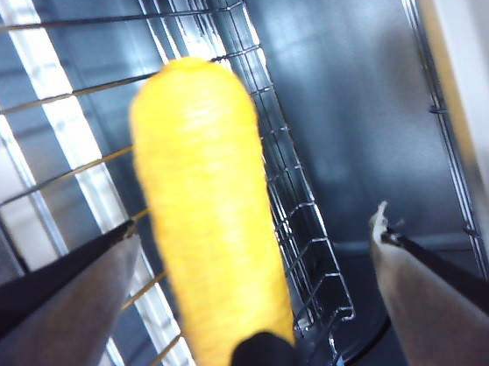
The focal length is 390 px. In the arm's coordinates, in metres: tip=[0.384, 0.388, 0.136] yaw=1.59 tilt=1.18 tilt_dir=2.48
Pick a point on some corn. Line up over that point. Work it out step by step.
Corn: pixel (207, 226)
Where the gripper would land: (257, 230)
Offset right in the image ≈ -0.023 m
Offset up in the image ≈ -0.004 m
Image right, in the arm's axes = (cos(yaw), sin(yaw)) = (cos(1.59), sin(1.59)) = (-0.019, 1.000)
Image up, in the arm's axes = (-sin(yaw), cos(yaw)) = (-1.000, -0.019)
Move = offset right × image right + offset up × image up = -0.023 × (-0.019, 1.000) + (-0.004) × (-1.000, -0.019) = (0.004, -0.023) m
Target = tip + move = (0.384, 0.388) + (0.004, -0.023) = (0.388, 0.365) m
Distance to move = √(0.004² + (-0.023)²) = 0.023 m
Lined up already (within 0.02 m)? 0.023 ≥ 0.02, so no
